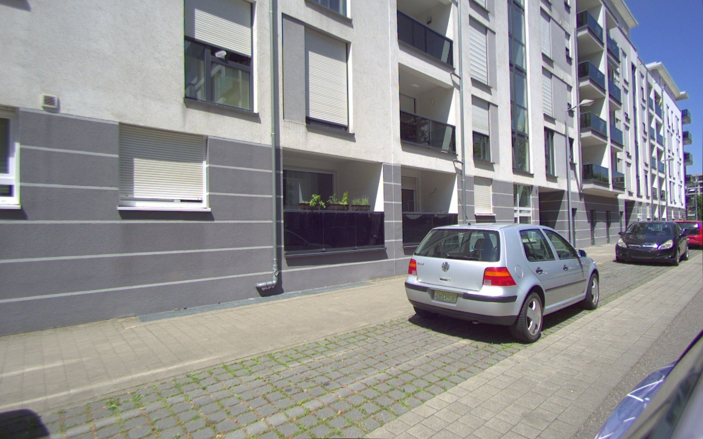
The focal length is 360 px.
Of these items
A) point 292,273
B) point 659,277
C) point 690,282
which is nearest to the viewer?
point 292,273

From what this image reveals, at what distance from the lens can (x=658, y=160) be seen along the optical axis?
117 ft

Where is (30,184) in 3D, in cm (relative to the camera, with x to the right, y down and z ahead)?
(-438, -42, 505)

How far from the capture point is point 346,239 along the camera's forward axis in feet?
29.1

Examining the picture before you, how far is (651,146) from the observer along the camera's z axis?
33032 millimetres

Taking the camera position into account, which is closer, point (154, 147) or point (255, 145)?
point (154, 147)

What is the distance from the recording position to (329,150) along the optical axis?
8.54 metres

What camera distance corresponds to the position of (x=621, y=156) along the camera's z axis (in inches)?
1030

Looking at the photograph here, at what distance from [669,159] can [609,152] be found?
25.6m

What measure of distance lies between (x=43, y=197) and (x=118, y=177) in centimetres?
97

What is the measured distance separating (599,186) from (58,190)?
2421cm

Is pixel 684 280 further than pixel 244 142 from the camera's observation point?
Yes

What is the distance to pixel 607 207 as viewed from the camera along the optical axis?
76.8ft

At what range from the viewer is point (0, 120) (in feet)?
16.6

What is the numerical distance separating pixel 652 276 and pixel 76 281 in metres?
12.6

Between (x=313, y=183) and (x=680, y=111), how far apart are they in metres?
56.1

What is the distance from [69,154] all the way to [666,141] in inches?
1994

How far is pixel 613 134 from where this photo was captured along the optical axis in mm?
22634

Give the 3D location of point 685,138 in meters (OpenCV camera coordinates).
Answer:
(44.86, -9.76, 48.10)

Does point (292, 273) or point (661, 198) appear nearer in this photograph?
point (292, 273)

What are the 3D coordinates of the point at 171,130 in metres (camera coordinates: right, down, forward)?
(-3.08, -1.44, 6.38)

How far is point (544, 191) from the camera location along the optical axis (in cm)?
1963

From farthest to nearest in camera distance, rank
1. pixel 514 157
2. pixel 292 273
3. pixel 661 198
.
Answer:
1. pixel 661 198
2. pixel 514 157
3. pixel 292 273
